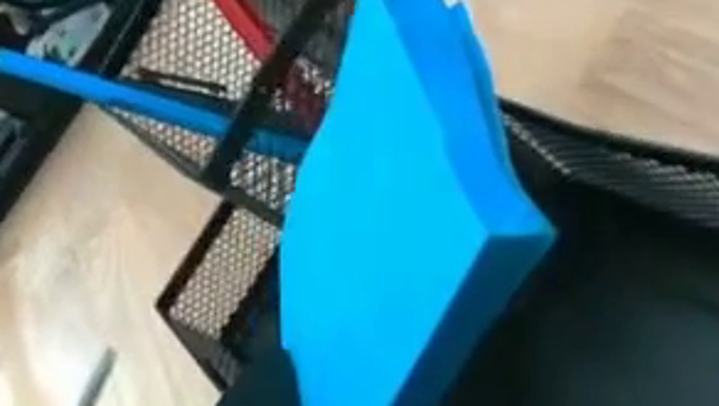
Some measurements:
camera to the blue pen at (x=107, y=89) distance pls
I need it in inches. Its depth is about 9.1 inches.
How far into the scene is the spot at (x=318, y=94), counting from the camera? I need it in inches. Close to 7.0 inches.
Quick one: the spot at (x=661, y=237) or the spot at (x=496, y=252), which is farther out from the camera? My answer is the spot at (x=661, y=237).
How far from the camera would you say the spot at (x=538, y=75) is? I need it in inches. That's 10.4 inches.
Is distance camera to the spot at (x=675, y=247) smaller than 6 inches? Reply YES or NO. NO.
